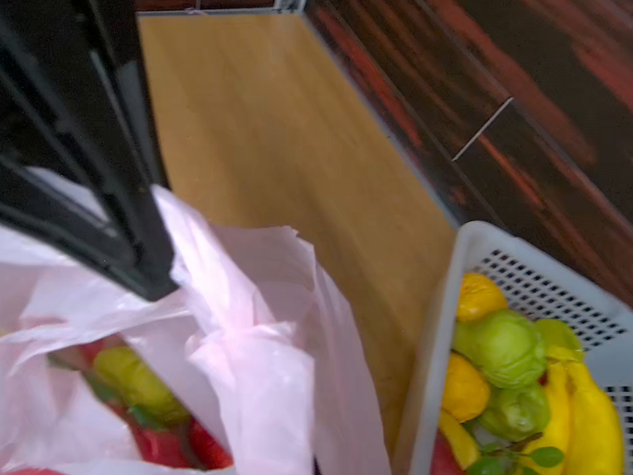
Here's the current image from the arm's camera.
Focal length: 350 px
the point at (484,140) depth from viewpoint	0.495 metres
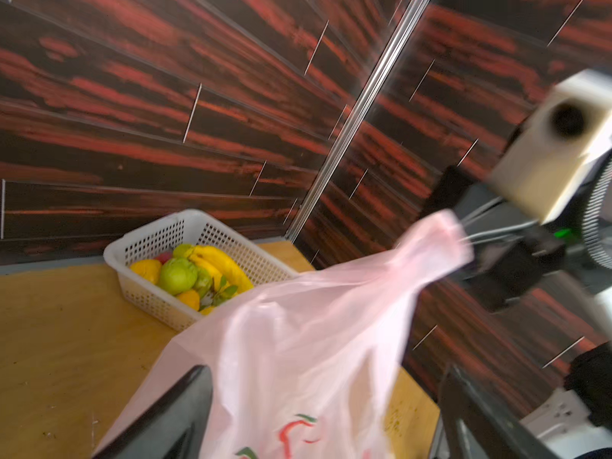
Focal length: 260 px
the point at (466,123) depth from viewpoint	0.666 metres
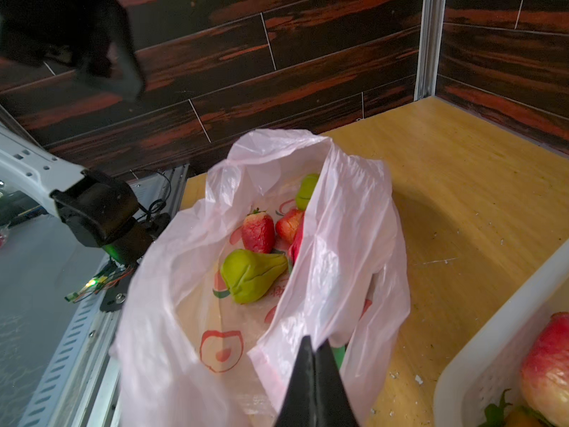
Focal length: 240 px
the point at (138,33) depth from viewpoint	0.538 metres
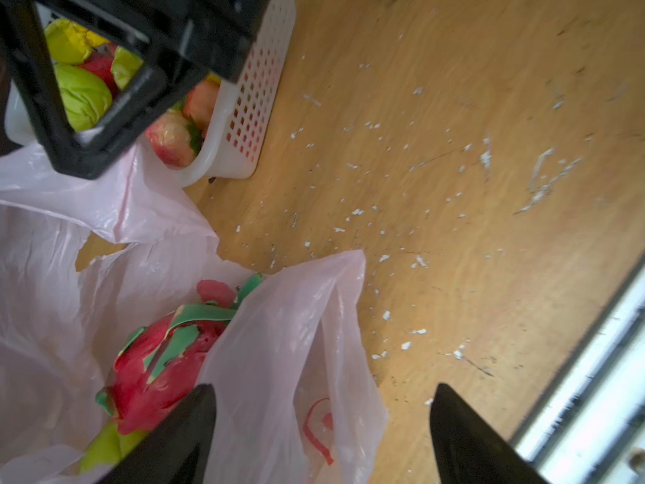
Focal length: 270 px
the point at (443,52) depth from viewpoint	0.258 metres
